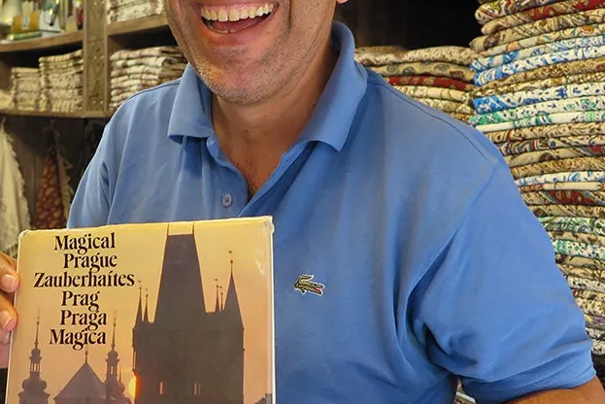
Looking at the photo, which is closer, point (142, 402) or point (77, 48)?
point (142, 402)

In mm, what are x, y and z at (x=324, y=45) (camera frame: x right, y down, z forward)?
(31, -224, 1098)

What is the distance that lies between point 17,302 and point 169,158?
15.9 inches

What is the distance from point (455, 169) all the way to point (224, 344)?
14.7 inches

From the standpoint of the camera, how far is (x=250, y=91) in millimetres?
1019

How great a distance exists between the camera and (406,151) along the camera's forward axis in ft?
3.16

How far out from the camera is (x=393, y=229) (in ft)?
3.03

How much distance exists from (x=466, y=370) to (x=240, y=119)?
456mm

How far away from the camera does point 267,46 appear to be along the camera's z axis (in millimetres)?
1009

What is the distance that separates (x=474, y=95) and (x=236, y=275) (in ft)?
2.57

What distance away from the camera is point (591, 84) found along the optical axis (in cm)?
118

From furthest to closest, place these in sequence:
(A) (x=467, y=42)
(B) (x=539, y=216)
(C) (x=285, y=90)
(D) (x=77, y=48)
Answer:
1. (D) (x=77, y=48)
2. (A) (x=467, y=42)
3. (B) (x=539, y=216)
4. (C) (x=285, y=90)

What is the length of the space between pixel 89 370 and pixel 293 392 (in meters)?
0.29

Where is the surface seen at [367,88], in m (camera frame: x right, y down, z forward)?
(0.09, -0.16, 1.06)

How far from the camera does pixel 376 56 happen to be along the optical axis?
4.93 feet

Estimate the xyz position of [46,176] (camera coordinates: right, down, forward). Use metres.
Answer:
(-1.00, -0.10, 2.92)

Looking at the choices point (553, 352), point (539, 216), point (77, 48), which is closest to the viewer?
point (553, 352)

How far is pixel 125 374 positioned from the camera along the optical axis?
73cm

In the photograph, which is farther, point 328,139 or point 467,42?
point 467,42

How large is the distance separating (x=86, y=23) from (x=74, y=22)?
25cm

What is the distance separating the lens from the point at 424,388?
973 millimetres

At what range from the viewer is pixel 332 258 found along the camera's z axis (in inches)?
36.9
